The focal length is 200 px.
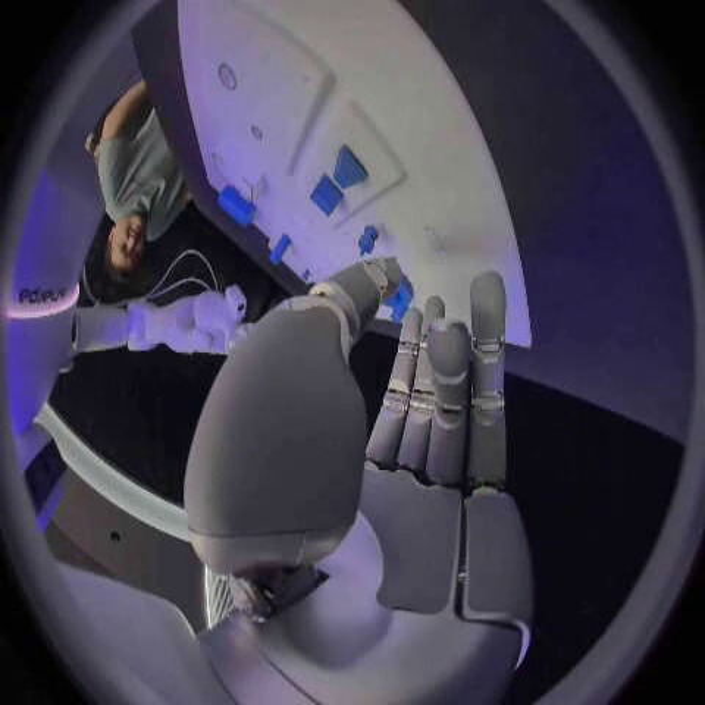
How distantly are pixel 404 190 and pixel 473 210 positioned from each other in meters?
0.048

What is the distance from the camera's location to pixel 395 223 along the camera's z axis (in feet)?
0.505

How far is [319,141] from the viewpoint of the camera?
0.374 feet

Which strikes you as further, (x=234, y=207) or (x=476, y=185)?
(x=234, y=207)

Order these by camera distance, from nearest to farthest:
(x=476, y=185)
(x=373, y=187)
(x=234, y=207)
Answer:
(x=476, y=185), (x=373, y=187), (x=234, y=207)

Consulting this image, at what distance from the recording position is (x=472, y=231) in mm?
113

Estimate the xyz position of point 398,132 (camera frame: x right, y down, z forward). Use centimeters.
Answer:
(2.4, -9.9, 8.6)

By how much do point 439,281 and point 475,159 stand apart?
0.110 metres

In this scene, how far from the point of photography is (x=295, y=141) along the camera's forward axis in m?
0.122

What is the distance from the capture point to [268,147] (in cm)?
14.1

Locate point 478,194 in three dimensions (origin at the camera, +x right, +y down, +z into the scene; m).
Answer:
(0.070, -0.073, 0.089)

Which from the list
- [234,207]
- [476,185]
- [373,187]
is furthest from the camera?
[234,207]

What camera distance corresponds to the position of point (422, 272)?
187mm

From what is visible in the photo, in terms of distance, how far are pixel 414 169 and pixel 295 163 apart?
11.1 centimetres

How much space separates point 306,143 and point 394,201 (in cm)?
7.9

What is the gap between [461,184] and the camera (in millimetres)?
91

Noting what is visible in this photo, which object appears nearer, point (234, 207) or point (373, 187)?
point (373, 187)

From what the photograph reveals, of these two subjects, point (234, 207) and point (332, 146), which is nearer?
point (332, 146)

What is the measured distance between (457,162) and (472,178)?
0.011m

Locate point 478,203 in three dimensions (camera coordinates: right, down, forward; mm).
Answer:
(72, -71, 94)

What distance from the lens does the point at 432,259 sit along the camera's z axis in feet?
0.532

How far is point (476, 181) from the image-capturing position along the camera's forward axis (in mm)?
83

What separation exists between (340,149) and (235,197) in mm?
246
